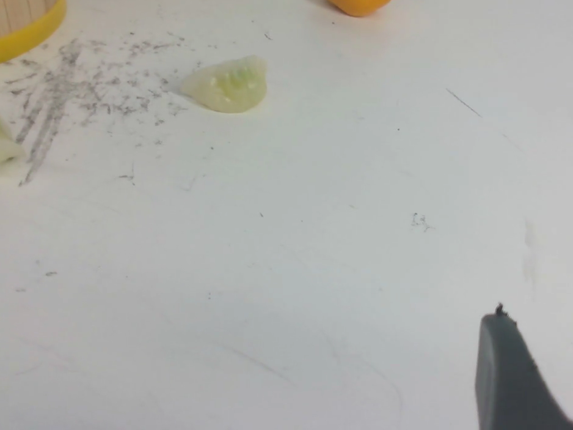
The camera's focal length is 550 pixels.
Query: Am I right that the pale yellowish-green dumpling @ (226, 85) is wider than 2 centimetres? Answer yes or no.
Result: Yes.
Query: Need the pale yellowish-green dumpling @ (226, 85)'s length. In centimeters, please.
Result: Roughly 5 centimetres at its longest.
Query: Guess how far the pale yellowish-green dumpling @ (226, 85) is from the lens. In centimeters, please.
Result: The depth is 35 centimetres.
